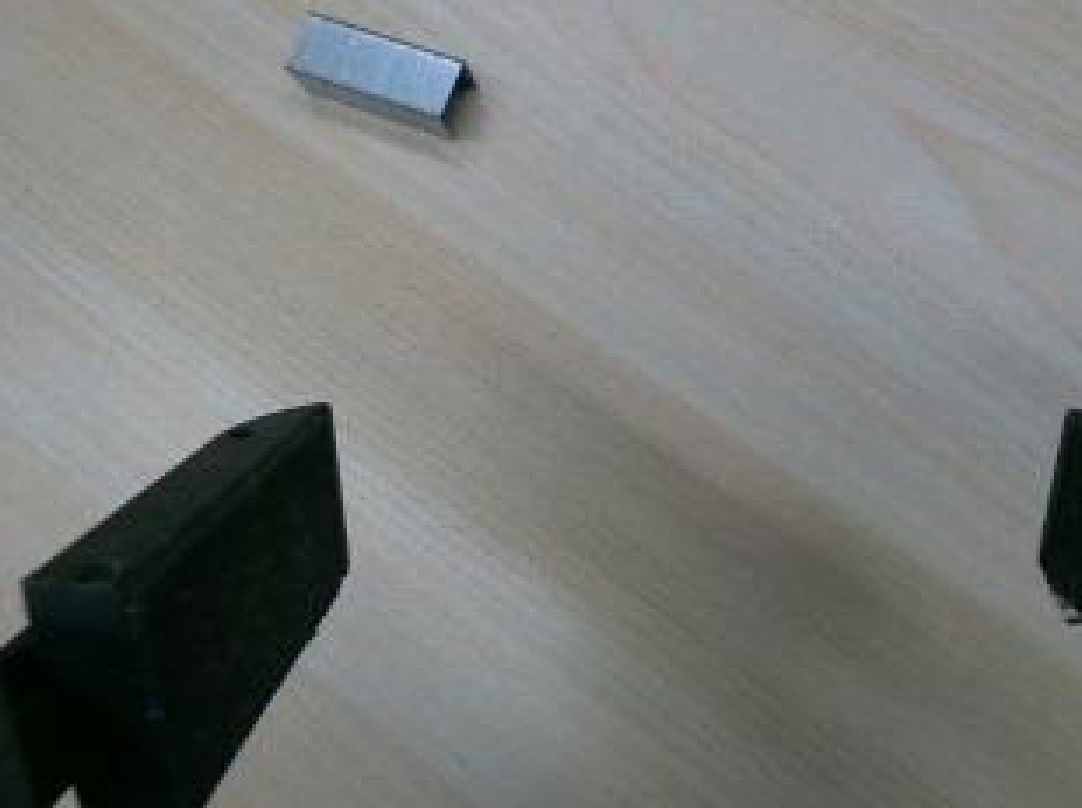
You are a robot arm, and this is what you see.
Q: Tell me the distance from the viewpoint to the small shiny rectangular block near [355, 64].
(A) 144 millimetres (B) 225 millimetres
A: (A) 144 millimetres
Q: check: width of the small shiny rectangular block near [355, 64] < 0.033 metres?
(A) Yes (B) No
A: (A) Yes
